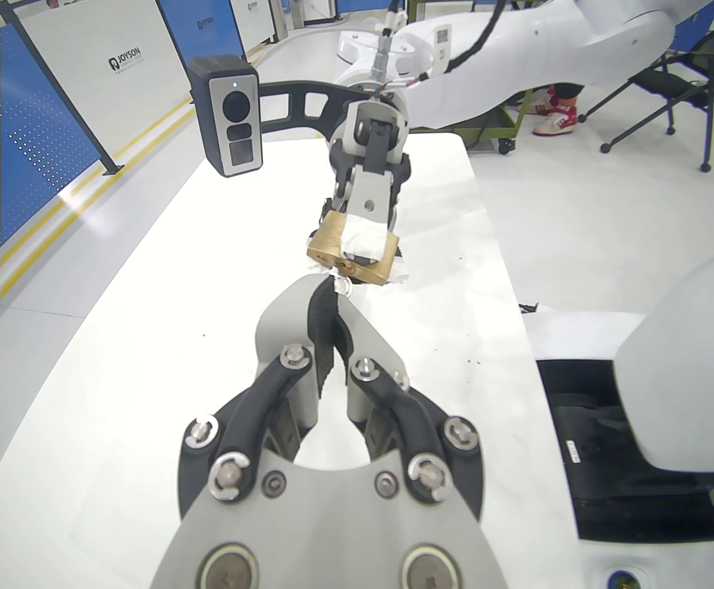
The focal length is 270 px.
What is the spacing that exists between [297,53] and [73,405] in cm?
475.0

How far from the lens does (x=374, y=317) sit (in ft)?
1.075

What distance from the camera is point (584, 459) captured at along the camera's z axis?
478 mm

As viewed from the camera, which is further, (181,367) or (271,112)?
(271,112)

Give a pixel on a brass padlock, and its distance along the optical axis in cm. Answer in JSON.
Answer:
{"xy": [334, 254], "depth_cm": 13.6}

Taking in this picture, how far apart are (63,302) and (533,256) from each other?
2237mm

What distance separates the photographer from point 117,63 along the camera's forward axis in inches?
72.47

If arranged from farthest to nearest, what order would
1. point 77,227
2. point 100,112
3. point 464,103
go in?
point 100,112
point 77,227
point 464,103

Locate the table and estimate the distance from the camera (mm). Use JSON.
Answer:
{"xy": [468, 357], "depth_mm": 286}

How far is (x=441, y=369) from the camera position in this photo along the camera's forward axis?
0.922 ft

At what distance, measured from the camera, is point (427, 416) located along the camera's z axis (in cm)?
7.2

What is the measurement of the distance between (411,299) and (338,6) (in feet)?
20.365

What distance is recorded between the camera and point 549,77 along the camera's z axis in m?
0.270

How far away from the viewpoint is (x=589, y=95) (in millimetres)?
2059

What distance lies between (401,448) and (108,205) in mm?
2344

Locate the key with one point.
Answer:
[341, 281]

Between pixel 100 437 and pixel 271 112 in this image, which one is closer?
pixel 100 437

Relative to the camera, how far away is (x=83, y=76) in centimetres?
162.8

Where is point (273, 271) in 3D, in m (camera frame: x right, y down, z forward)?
(-0.094, -0.037, 0.389)

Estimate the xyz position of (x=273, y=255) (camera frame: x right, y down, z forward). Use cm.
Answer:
(-9.9, -6.5, 41.0)
